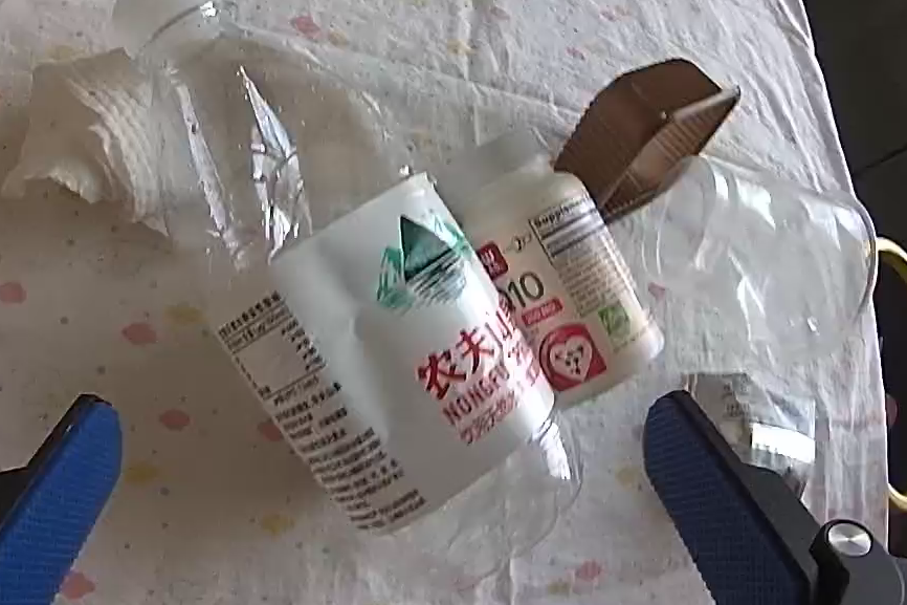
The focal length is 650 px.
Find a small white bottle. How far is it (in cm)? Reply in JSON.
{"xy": [534, 223], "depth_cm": 18.2}
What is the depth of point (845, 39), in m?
0.720
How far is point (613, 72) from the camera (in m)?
0.282
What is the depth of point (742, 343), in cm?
25.4
